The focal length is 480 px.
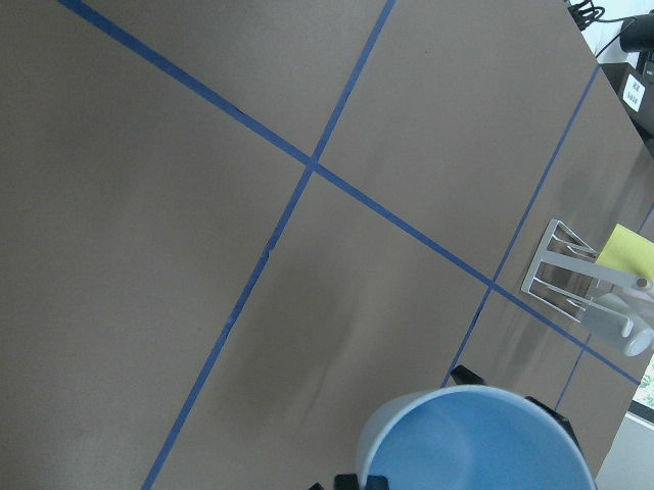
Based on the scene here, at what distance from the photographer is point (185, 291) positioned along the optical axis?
457 mm

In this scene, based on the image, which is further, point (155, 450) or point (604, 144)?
point (604, 144)

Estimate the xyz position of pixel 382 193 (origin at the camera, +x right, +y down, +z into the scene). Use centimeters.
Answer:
(6.6, -6.5, 56.9)

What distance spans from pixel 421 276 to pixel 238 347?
0.27 meters

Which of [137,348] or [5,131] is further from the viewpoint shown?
[137,348]

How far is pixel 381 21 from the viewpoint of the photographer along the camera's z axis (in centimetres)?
50.8

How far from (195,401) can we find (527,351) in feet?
2.03

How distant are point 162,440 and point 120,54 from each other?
1.197 feet

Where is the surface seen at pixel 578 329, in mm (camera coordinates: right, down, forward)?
(505, 164, 953)

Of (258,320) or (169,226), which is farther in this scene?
(258,320)

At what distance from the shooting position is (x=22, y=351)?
0.39m

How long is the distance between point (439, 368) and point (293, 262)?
0.33 m

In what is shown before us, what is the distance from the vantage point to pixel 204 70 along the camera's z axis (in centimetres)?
41.7

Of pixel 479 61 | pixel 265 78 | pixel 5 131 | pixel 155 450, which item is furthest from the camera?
pixel 479 61

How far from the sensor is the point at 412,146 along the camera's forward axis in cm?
57.8

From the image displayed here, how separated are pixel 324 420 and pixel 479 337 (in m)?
0.30

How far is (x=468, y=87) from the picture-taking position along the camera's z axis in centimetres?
60.7

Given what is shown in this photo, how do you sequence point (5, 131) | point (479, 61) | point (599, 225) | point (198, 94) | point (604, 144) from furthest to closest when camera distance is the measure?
point (599, 225) > point (604, 144) > point (479, 61) > point (198, 94) > point (5, 131)

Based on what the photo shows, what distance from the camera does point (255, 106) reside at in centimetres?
45.1

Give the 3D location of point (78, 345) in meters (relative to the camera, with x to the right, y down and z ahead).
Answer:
(-0.217, 0.085, 0.412)

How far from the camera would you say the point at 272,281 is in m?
0.51

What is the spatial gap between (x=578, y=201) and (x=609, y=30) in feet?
1.27

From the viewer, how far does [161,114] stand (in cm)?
40.5
